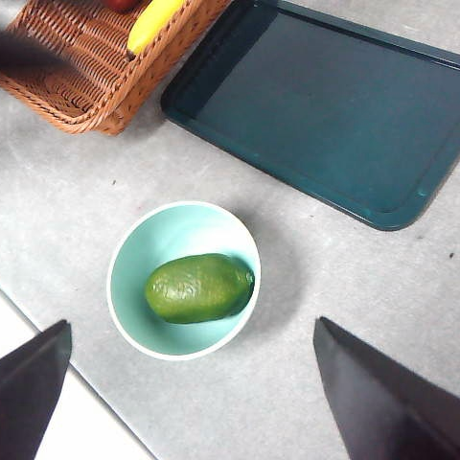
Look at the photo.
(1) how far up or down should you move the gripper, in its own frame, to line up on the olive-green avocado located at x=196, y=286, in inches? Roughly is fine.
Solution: 3 in down
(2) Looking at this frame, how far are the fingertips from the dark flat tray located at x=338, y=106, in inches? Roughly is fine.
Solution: Roughly 12 in
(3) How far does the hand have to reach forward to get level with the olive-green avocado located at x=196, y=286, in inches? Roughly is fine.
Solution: Roughly 7 in
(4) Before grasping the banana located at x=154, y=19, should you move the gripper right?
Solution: No
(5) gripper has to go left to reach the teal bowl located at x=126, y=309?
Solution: Yes
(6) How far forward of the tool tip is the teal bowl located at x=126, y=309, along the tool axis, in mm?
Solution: Roughly 182 mm
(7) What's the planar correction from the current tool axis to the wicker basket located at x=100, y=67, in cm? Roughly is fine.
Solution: 10 cm to the left, 6 cm up
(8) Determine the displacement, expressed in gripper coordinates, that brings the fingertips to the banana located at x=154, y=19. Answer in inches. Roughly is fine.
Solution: 1 in to the left, 4 in up, 14 in forward
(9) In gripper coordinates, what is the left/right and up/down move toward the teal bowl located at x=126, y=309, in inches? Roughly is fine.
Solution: 2 in to the left, 4 in down
